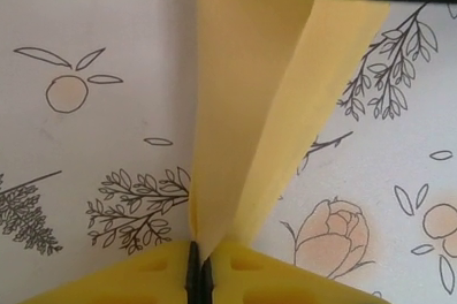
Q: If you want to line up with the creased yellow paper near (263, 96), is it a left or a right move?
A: Right
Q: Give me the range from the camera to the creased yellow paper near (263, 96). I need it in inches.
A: 3.3 inches
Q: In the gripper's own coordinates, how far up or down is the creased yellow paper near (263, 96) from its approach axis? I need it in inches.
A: 1.4 inches up
